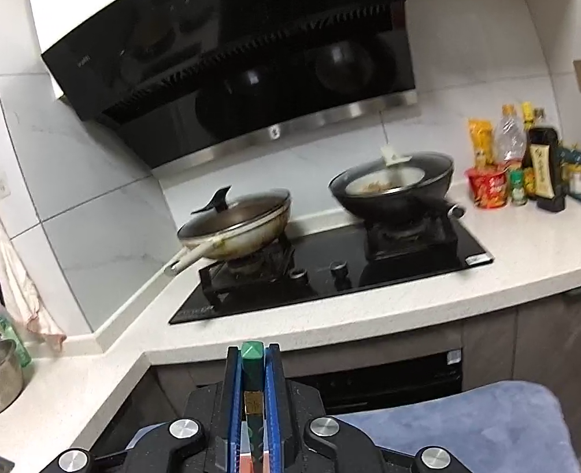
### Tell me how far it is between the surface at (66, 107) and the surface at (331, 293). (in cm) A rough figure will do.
86 cm

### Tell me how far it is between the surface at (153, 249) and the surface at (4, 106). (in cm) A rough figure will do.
67 cm

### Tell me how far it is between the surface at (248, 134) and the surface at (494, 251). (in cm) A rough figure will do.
76 cm

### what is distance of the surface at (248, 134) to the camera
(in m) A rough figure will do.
1.06 m

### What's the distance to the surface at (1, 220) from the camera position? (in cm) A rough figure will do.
70 cm

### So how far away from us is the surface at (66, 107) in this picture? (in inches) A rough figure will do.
32 in

